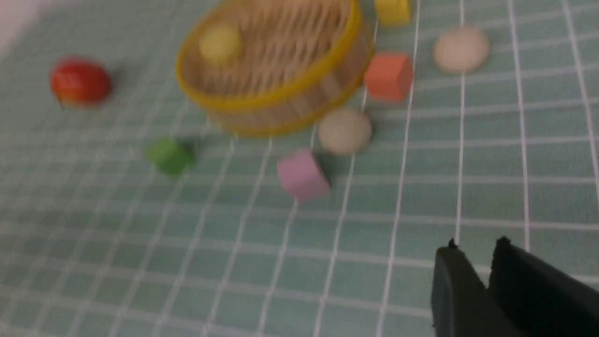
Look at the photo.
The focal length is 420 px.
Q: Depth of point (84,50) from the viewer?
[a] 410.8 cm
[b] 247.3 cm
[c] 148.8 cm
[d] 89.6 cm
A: [d] 89.6 cm
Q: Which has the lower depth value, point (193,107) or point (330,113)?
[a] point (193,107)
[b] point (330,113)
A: [b] point (330,113)
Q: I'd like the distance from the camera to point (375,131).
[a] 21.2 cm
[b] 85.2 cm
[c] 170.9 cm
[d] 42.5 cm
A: [d] 42.5 cm
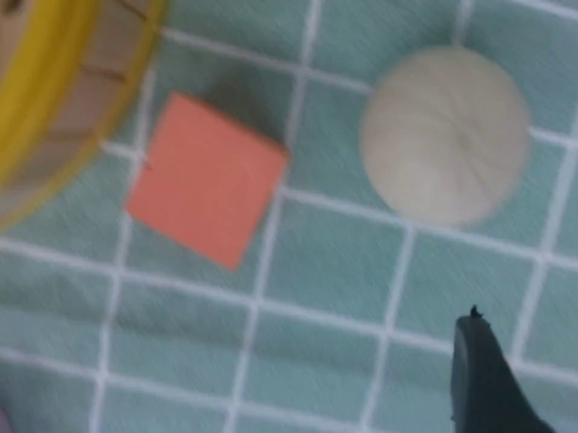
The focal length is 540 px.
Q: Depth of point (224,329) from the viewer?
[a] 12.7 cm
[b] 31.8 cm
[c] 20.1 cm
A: [c] 20.1 cm
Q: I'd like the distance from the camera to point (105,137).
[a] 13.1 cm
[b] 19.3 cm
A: [b] 19.3 cm
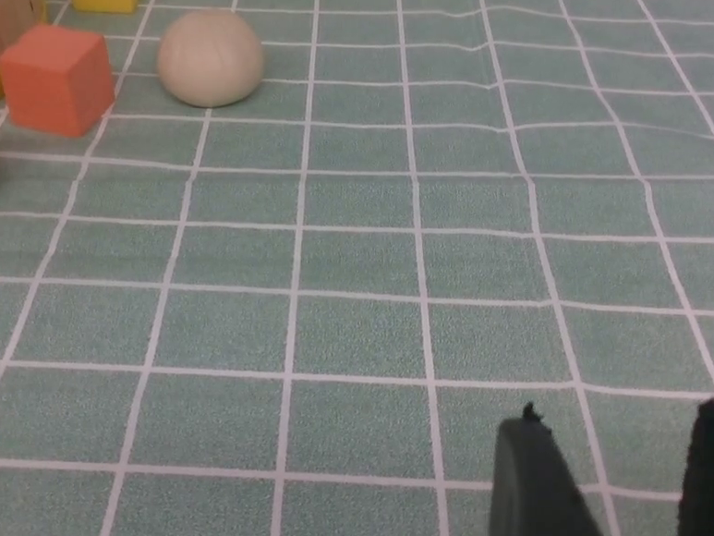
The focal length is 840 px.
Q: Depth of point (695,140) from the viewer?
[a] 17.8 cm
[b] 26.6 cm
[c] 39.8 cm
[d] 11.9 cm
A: [c] 39.8 cm
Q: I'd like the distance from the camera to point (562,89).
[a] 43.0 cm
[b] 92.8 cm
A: [a] 43.0 cm
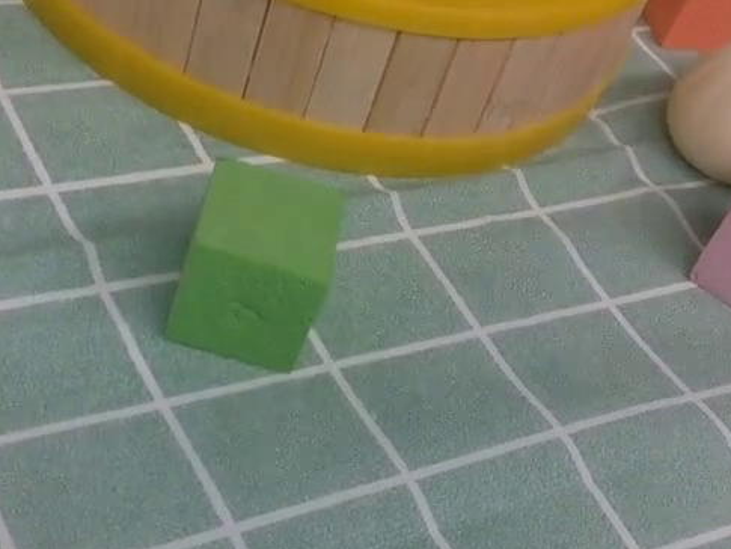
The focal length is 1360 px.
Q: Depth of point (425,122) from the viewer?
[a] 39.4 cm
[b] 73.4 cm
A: [a] 39.4 cm
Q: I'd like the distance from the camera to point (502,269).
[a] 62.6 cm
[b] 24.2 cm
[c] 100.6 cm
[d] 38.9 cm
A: [d] 38.9 cm
